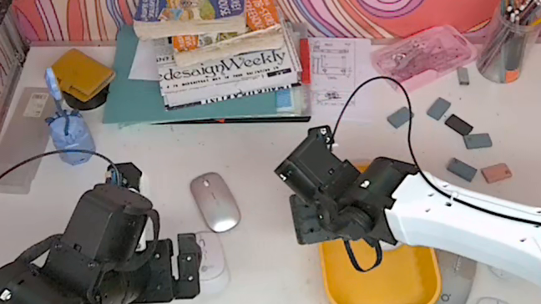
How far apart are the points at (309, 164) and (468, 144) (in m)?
0.49
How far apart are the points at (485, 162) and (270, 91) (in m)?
0.39
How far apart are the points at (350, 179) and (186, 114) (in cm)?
47.4
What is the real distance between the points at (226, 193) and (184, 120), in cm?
17.3
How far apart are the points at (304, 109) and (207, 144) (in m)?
0.18
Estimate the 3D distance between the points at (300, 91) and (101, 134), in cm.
36.4
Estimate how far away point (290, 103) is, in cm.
110.1
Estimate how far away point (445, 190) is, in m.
0.59
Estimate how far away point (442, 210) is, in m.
0.57
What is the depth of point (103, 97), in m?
1.10
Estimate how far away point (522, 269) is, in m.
0.52
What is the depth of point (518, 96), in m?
1.17
